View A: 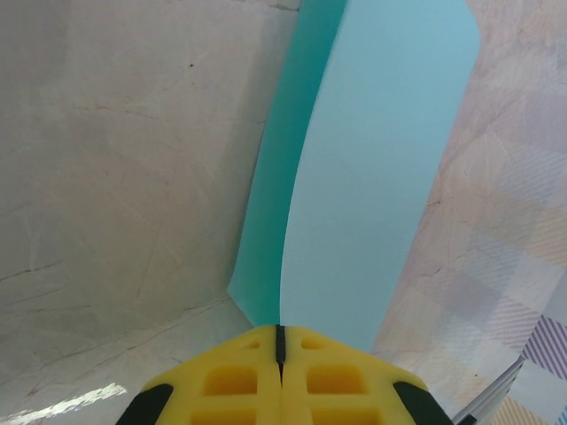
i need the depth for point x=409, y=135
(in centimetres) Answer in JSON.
{"estimate_cm": 12.2}
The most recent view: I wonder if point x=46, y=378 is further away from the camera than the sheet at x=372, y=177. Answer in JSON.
{"estimate": false}
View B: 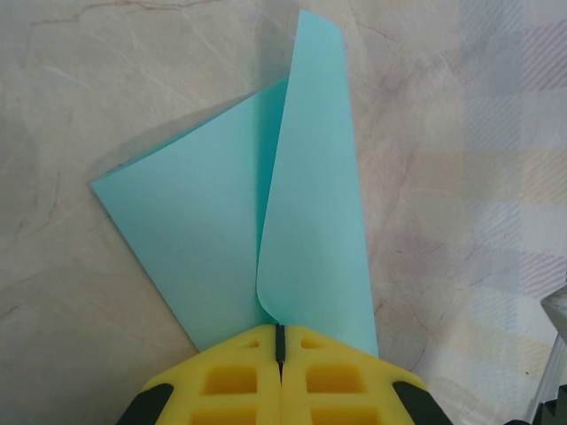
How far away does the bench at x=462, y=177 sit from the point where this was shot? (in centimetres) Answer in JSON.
{"estimate_cm": 18.6}
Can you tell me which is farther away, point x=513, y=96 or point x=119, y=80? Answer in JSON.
{"estimate": "point x=513, y=96"}
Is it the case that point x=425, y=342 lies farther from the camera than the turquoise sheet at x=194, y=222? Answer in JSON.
{"estimate": true}
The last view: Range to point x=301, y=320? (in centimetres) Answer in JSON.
{"estimate_cm": 9.8}
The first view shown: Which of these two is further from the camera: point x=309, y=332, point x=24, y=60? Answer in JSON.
{"estimate": "point x=309, y=332"}
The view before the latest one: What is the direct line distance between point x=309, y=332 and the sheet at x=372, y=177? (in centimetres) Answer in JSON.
{"estimate_cm": 5.8}
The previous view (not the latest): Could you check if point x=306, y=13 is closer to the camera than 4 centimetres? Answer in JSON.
{"estimate": false}
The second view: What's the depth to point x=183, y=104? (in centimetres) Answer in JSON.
{"estimate_cm": 7.3}
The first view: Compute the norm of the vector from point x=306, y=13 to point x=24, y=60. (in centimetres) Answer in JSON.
{"estimate_cm": 6.2}
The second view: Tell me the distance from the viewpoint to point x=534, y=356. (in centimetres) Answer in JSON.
{"estimate_cm": 37.9}
